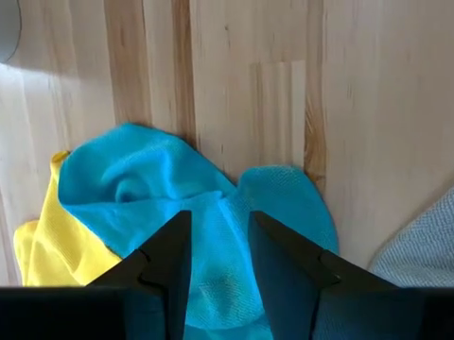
pointing line of jaws within 3 centimetres of the light blue towel located at (136,178)
Answer yes or no.
no
Is the gripper more to the left than the grey towel located at (439,254) is? Answer yes or no.
yes
How big a vertical shift, in the gripper's own frame, aims the gripper at the grey towel located at (439,254)? Round it.
Should be 6 centimetres down.
Estimate how much forward motion is left before the fingertips draw level with the light blue towel located at (136,178). Round it.
That'd be 18 centimetres.
Would the hand remain short of the grey towel located at (439,254) following a 3 centimetres forward move along its axis? Answer yes or no.
yes
